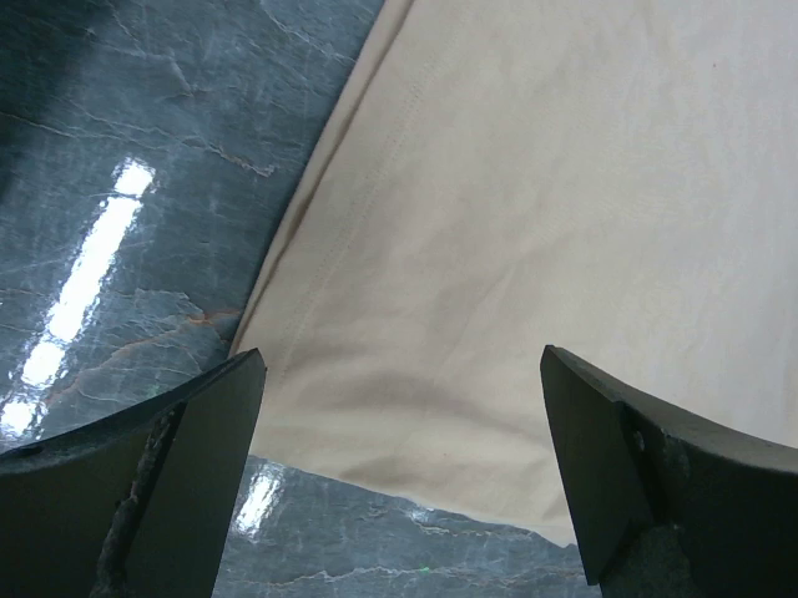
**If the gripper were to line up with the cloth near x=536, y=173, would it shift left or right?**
right

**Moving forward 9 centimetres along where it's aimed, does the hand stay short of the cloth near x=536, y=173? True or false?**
true

